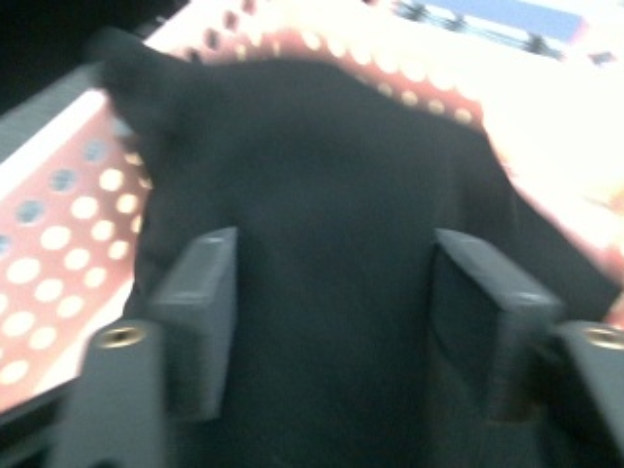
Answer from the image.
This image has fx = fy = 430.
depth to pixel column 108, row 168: 16.1 cm
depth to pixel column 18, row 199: 13.3 cm
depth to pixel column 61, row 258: 15.7 cm
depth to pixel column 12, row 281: 14.2 cm
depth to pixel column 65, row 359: 17.7 cm
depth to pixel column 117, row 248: 18.2 cm
